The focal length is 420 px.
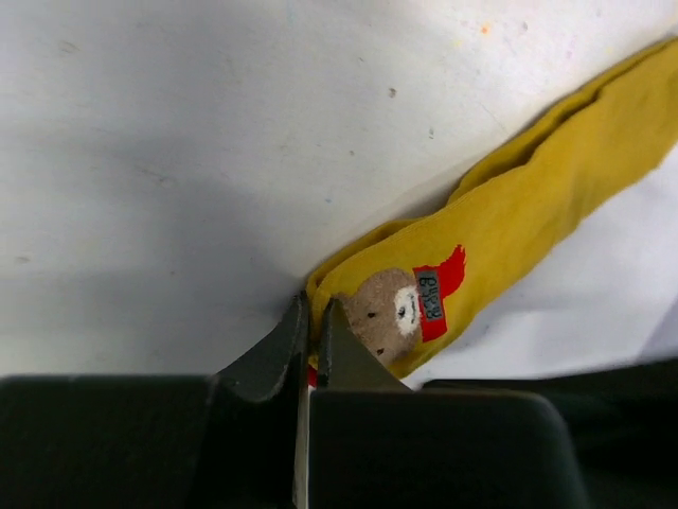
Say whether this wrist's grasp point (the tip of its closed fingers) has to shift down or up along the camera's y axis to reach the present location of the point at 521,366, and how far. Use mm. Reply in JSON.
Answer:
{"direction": "down", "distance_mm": 67}

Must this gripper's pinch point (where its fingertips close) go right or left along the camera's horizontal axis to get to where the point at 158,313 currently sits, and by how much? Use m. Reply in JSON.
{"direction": "left", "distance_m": 0.047}

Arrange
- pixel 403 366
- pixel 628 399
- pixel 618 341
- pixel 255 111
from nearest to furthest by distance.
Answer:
pixel 255 111 < pixel 628 399 < pixel 403 366 < pixel 618 341

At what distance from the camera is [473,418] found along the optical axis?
32 millimetres

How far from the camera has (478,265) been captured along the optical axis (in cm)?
17.9

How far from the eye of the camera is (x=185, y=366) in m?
0.137

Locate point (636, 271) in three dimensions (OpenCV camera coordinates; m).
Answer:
(0.278, 0.014, 0.381)

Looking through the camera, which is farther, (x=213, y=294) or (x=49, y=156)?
(x=213, y=294)

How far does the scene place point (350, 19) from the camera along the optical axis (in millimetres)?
113

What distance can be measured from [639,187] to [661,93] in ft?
0.338

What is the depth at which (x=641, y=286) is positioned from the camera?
41.7 cm

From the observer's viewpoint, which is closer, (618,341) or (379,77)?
(379,77)

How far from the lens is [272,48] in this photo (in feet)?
0.346

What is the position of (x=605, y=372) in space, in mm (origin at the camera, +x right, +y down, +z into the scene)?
(104, 45, 159)

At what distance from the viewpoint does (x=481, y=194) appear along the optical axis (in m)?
0.162

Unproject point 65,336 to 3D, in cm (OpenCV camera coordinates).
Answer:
(-7.3, 2.1, 10.9)

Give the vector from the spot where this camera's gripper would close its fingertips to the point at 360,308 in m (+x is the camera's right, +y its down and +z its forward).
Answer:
(0.015, 0.001, 0.007)

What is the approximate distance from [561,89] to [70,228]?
0.649ft

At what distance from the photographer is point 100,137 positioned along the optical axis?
0.305 feet

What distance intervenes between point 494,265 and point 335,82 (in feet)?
0.367

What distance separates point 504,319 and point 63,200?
0.244 m

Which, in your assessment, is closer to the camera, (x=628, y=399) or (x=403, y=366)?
(x=628, y=399)

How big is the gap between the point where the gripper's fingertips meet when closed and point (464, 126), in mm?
88

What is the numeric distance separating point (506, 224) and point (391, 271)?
2.36 inches

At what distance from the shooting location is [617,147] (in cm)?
20.5

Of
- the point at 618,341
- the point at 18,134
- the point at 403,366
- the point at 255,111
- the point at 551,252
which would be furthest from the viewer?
the point at 618,341

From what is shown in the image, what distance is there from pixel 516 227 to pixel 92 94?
0.537ft
